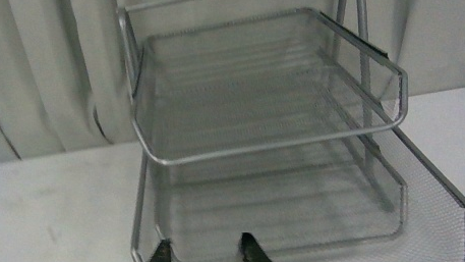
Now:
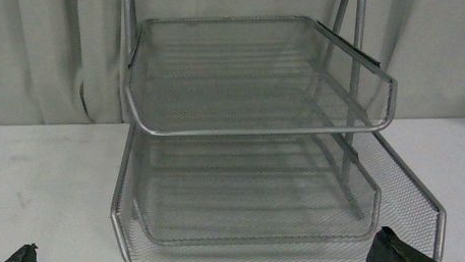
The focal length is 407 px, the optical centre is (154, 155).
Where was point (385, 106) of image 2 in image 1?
[397, 100]
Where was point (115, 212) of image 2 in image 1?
[135, 250]
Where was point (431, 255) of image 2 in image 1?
[464, 256]
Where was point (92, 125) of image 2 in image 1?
[110, 147]
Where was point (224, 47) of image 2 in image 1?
[229, 51]
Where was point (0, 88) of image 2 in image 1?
[18, 124]
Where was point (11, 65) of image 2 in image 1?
[25, 102]
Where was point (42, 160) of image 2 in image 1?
[67, 189]
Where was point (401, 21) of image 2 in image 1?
out of view
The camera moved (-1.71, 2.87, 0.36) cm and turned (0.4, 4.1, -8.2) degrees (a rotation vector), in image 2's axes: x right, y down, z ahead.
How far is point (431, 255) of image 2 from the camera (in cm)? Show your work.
Match in image 1: (464, 256)
Lens distortion: small
Corrected for the turn = (464, 256) rotated by (-0.4, -4.1, 8.2) degrees = (404, 293)
Disparity in y = 293 - 255 = 38 px
Pixels from centre = 293 - 155 = 138 px
Depth = (focal length * move down - pixels from centre * move ahead) / disparity = (407 * 2.87 - 138 * 0.36) / 38 = (1168.09 - 49.68) / 38 = 1118.41 / 38 = 29.4 cm
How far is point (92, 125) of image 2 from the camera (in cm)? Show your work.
Match in image 1: (110, 147)
Lens distortion: small
Corrected for the turn = (110, 147) rotated by (-0.4, -4.1, 8.2) degrees = (82, 141)
Disparity in y = 141 - 125 = 16 px
Pixels from centre = 141 - 155 = -14 px
Depth = (focal length * move down - pixels from centre * move ahead) / disparity = (407 * 2.87 - (-14) * 0.36) / 16 = (1168.09 - (-5.04)) / 16 = 1173.13 / 16 = 73.3 cm
